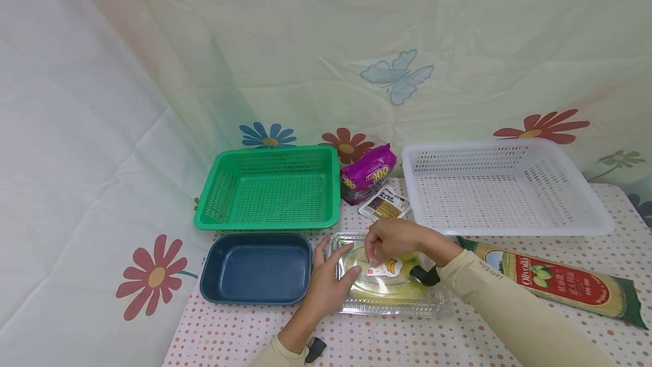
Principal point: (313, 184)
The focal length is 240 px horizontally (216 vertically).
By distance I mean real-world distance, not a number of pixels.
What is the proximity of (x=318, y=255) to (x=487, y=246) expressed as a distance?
37.5 cm

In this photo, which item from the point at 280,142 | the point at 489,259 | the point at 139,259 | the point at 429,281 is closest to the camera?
the point at 429,281

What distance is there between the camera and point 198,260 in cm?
61.4

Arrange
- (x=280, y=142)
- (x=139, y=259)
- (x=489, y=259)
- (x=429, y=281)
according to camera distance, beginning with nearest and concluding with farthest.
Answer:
1. (x=429, y=281)
2. (x=139, y=259)
3. (x=489, y=259)
4. (x=280, y=142)

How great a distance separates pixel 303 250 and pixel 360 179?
0.780 ft

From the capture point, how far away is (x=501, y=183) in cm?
62.9

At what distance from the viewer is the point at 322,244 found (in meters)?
0.518

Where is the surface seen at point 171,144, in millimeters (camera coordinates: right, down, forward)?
(-306, -95, 522)

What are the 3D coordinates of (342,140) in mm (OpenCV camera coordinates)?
(77, -126, 630)

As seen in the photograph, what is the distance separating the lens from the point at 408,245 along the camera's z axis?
0.392m

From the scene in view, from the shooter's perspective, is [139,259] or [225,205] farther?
[225,205]

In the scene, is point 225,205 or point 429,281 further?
point 225,205

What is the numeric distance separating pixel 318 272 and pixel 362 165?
27.1cm

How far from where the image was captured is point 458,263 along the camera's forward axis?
0.349m

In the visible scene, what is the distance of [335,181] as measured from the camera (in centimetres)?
58.5

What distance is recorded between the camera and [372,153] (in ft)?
1.832

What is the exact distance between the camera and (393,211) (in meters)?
0.611

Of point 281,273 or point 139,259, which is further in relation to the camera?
point 281,273

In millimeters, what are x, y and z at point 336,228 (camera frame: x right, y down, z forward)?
(61, 126, 629)

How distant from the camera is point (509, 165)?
631 mm

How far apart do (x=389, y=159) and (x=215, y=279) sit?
0.513m

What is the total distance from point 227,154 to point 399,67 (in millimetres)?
516

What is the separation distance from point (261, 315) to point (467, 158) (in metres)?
0.660
